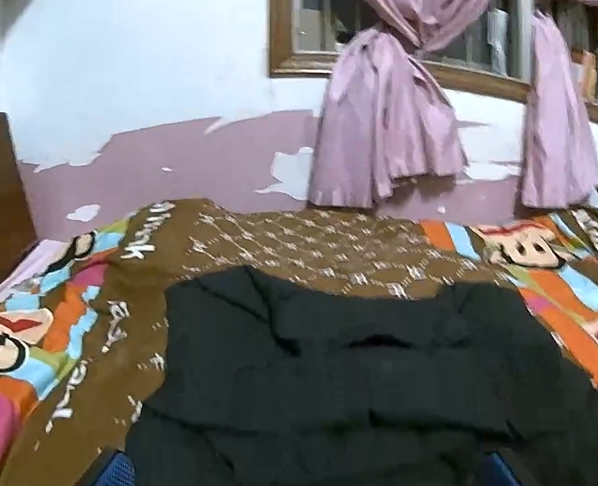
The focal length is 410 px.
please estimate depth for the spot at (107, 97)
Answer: It's roughly 114.7 centimeters from the lens.
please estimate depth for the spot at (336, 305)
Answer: It's roughly 50.4 centimeters from the lens.
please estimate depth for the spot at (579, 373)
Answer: It's roughly 38.7 centimeters from the lens.
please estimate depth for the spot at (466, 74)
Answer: It's roughly 122.2 centimeters from the lens.
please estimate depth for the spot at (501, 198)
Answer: It's roughly 134.6 centimeters from the lens.
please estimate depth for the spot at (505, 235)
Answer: It's roughly 115.8 centimeters from the lens.
